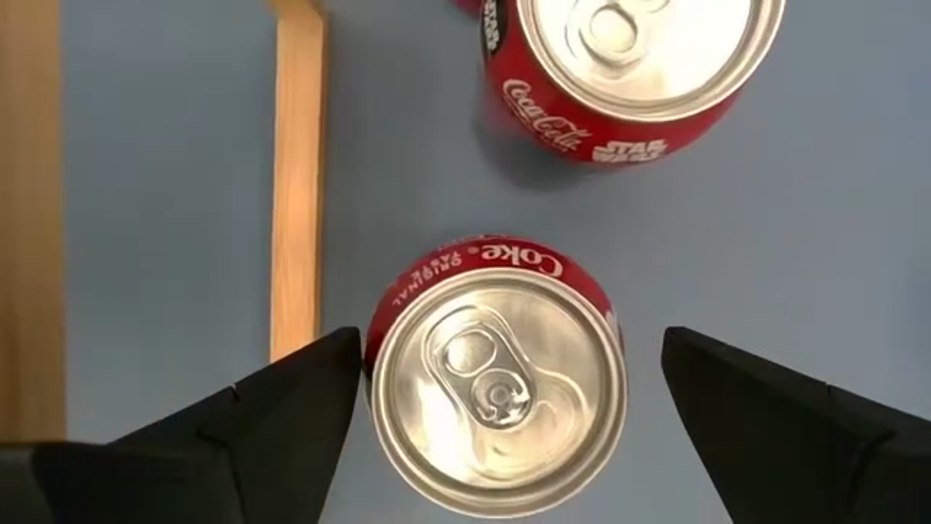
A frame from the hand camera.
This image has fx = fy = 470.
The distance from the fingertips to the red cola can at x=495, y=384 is 1.6cm.
